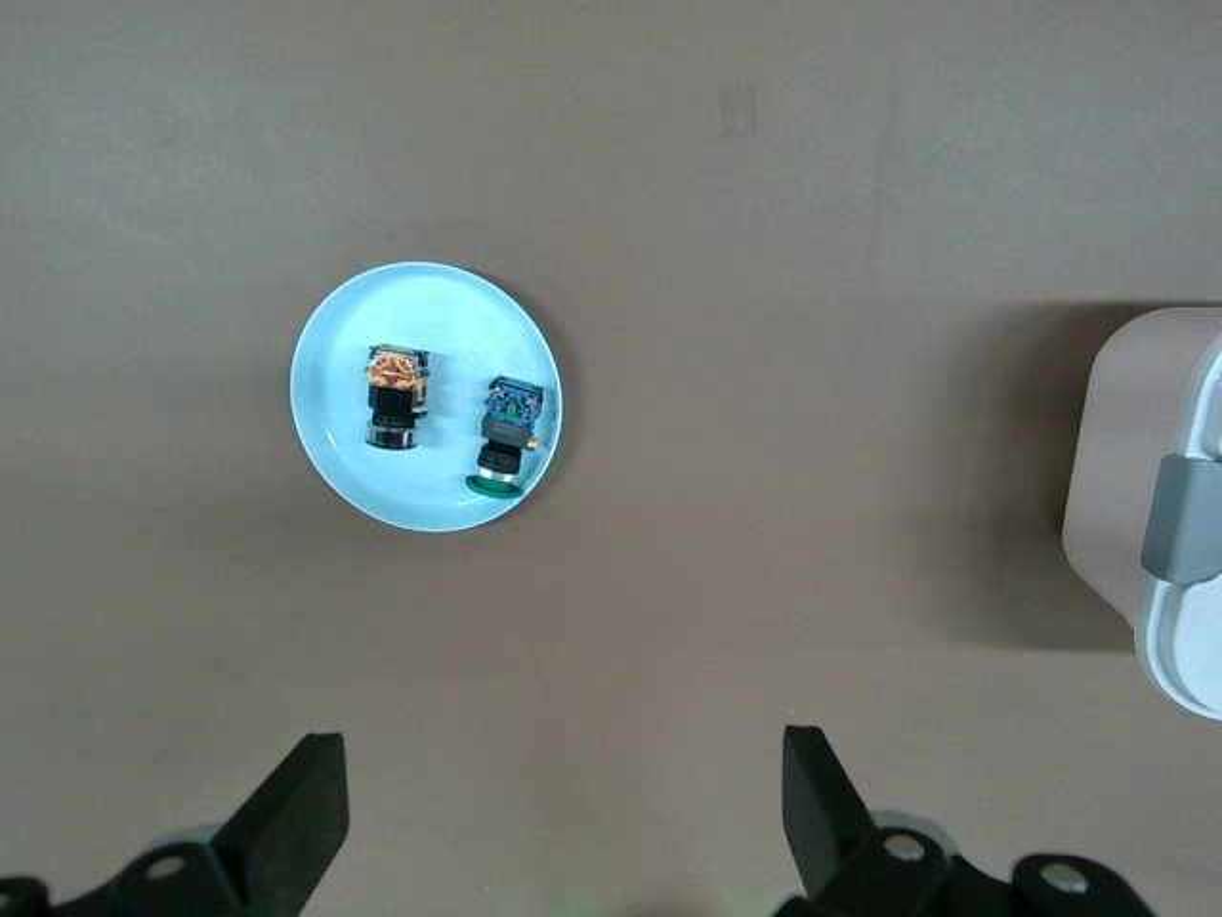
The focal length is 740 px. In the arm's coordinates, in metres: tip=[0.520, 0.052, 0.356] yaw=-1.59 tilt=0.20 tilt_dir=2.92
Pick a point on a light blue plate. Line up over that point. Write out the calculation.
Light blue plate: pixel (443, 310)
Spot straight below the gripper: (622, 409)
Error right in the image ≈ -0.119 m
Error up in the image ≈ 0.070 m
Image right, in the arm's axes = (cos(yaw), sin(yaw)) = (cos(-1.59), sin(-1.59)) = (-0.019, -1.000)
Image up, in the arm's axes = (-sin(yaw), cos(yaw)) = (1.000, -0.019)
Move = error right × image right + error up × image up = -0.119 × (-0.019, -1.000) + 0.070 × (1.000, -0.019) = (0.072, 0.118) m
New position = tip + move = (0.520, 0.052) + (0.072, 0.118) = (0.592, 0.170) m
Distance to move = √(0.072² + 0.118²) = 0.138 m
Lined up already (within 0.02 m)? 0.138 ≥ 0.02, so no
